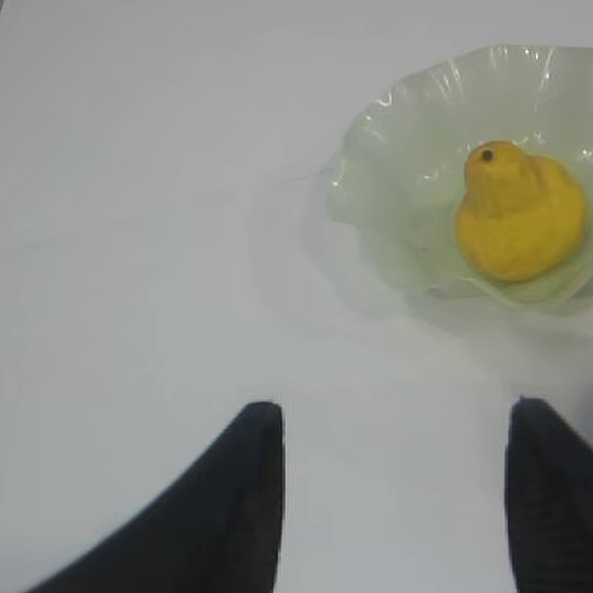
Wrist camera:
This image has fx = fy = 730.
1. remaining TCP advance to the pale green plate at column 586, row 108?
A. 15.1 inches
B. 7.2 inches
A.
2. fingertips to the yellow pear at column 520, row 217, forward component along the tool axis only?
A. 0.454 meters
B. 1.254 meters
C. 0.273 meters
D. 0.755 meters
C.
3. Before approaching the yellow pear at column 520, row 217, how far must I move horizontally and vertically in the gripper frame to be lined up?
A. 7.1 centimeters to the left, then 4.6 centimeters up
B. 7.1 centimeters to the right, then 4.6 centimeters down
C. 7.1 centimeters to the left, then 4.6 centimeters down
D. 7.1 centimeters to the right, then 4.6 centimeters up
B.
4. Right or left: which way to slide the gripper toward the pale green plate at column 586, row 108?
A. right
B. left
A.
